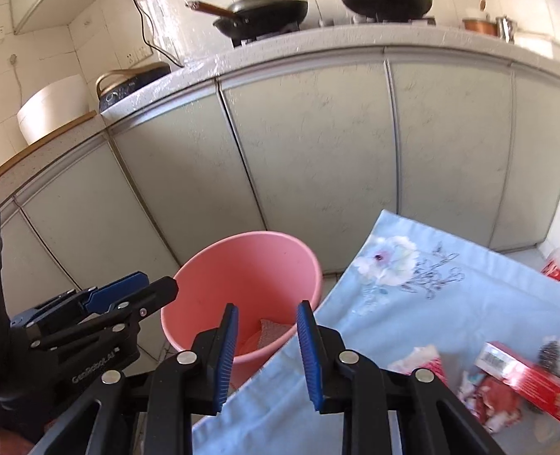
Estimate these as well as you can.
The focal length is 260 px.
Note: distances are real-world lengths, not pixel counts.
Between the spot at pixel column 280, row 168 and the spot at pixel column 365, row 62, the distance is 34.4 cm.
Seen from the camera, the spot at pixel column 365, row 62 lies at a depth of 45.9 cm.
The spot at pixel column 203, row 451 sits 16.0 cm from the camera.
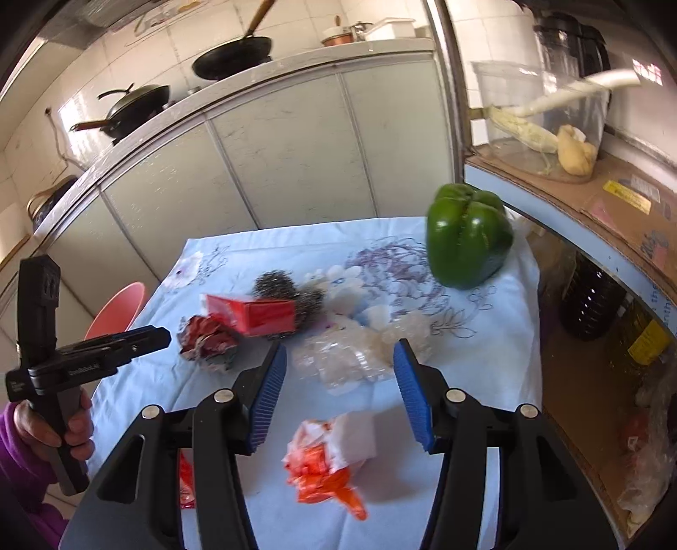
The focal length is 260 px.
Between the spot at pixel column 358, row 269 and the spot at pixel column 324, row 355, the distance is 12.6 cm.
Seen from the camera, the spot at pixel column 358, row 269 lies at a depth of 27.8 cm.
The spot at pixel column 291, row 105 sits 60.0 cm from the camera.
